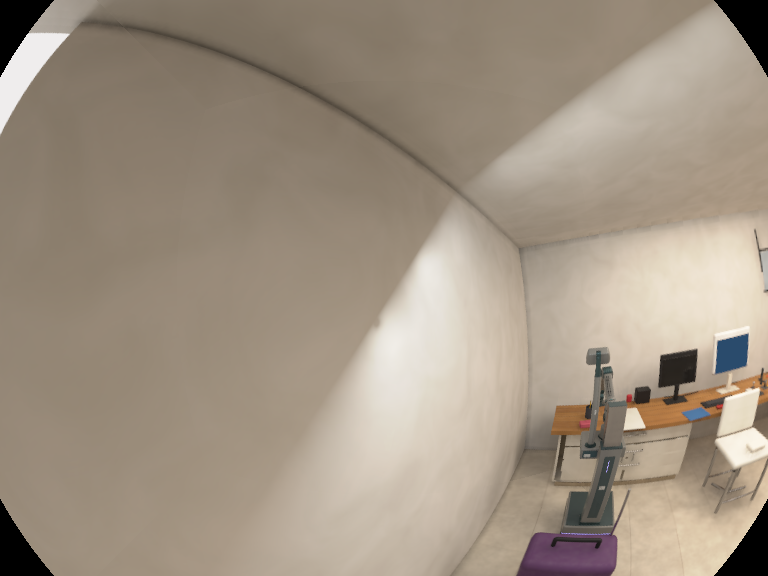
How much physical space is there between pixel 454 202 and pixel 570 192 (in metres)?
0.892

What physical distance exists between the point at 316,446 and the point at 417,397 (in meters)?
0.466

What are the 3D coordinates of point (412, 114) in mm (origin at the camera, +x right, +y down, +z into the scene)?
(107, -648, 836)

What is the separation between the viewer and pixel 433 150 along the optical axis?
108.2cm

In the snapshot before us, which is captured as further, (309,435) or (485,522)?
(485,522)

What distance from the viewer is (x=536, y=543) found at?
2.533 feet

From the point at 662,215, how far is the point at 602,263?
3.180ft

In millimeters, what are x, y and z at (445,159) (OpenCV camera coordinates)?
(299, -625, 1157)

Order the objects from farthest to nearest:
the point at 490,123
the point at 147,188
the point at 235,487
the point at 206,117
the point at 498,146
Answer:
the point at 498,146
the point at 490,123
the point at 206,117
the point at 235,487
the point at 147,188

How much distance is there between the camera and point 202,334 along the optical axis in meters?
0.415

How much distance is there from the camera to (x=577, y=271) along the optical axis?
2.548m

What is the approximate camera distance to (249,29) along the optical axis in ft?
1.248

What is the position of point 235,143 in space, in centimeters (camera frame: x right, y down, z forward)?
(-35.2, -34.2, 49.1)

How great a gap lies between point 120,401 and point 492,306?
6.407 feet

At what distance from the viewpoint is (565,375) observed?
255.5 centimetres

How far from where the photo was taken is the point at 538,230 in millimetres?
2308

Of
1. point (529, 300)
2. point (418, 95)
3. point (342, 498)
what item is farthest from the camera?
point (529, 300)

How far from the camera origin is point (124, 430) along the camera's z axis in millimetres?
250

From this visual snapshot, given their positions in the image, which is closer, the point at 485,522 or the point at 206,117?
the point at 206,117

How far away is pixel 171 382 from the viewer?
0.349 m

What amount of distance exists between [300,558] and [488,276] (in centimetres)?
186.3

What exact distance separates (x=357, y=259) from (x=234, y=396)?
1.648 feet

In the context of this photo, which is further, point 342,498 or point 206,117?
point 342,498
